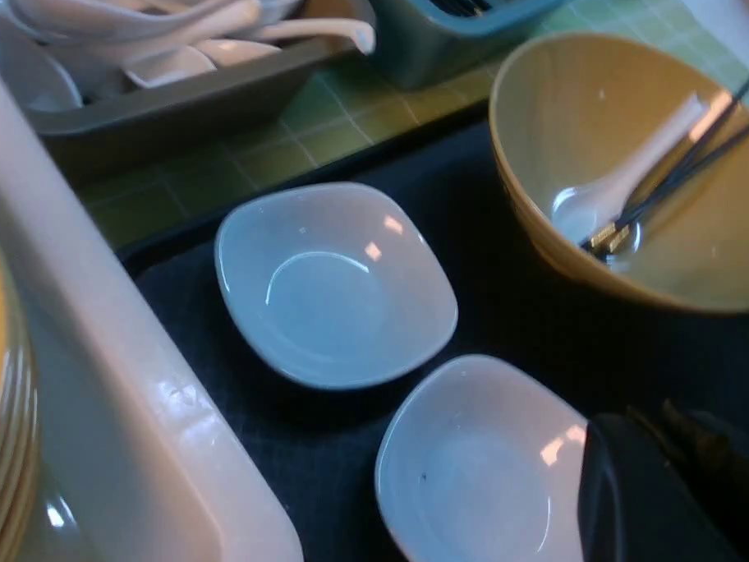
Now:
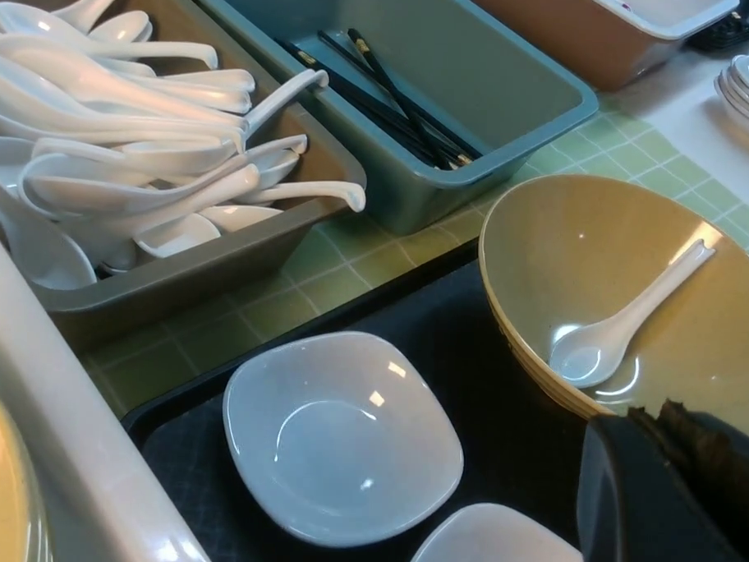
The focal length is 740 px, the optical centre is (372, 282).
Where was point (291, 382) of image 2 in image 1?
[287, 230]
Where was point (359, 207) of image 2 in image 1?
[367, 49]
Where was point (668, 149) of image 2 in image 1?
[691, 22]
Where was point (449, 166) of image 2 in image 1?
[463, 17]
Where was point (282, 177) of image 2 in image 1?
[285, 15]
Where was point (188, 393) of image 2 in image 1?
[179, 236]
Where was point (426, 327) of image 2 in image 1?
[428, 186]
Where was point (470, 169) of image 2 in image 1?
[486, 20]
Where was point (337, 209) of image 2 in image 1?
[342, 51]
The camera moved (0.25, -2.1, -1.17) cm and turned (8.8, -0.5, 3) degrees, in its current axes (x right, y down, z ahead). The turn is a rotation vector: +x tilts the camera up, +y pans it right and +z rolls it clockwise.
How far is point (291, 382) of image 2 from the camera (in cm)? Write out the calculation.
Match in image 1: (287, 230)
Lens distortion: small
Without the rotation = (287, 230) rotated by (-8.8, 0.5, -3) degrees = (294, 348)
Shift in y = 348 − 382 = -34 px
Pixels from centre = 348 − 282 = 66 px
Depth = (focal length × move down − pixels from centre × move ahead) ÷ shift = (740 × (-2.1) − 66 × (-1.17)) ÷ (-34) = (-1554 − (-77.22)) ÷ (-34) = -1476.78 ÷ (-34) = 43.4 cm
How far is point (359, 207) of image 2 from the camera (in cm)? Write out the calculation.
Match in image 1: (367, 49)
Lens distortion: small
Without the rotation = (367, 49) rotated by (-8.8, 0.5, -3) degrees = (365, 169)
Shift in y = 169 − 207 = -38 px
Pixels from centre = 169 − 282 = -113 px
Depth = (focal length × move down − pixels from centre × move ahead) ÷ shift = (740 × (-2.1) − (-113) × (-1.17)) ÷ (-38) = (-1554 − 132.21) ÷ (-38) = -1686.21 ÷ (-38) = 44.4 cm
